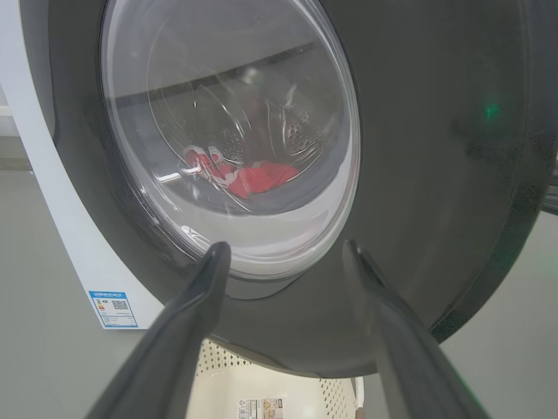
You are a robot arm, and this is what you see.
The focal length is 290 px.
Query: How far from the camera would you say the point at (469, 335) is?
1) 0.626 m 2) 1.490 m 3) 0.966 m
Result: 1) 0.626 m
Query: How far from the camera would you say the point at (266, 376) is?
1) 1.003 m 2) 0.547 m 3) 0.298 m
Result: 2) 0.547 m
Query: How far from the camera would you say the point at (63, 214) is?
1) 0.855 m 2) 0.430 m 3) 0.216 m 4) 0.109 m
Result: 2) 0.430 m
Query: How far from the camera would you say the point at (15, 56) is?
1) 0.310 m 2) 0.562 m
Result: 1) 0.310 m
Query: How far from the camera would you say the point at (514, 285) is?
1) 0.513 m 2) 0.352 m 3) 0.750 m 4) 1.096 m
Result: 3) 0.750 m
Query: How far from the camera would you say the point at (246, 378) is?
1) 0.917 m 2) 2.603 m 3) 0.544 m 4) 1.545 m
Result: 3) 0.544 m
